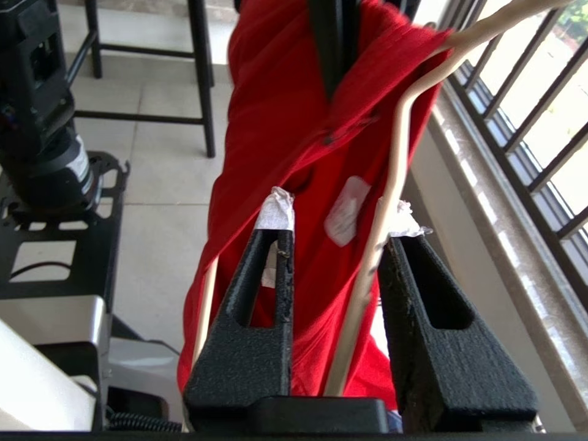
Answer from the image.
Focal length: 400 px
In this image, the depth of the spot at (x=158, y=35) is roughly 144 centimetres.
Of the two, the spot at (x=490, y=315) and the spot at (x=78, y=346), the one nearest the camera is the spot at (x=78, y=346).
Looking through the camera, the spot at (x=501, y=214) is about 91 centimetres away.
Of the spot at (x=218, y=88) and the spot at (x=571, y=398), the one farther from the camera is the spot at (x=218, y=88).
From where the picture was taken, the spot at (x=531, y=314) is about 76 centimetres away.
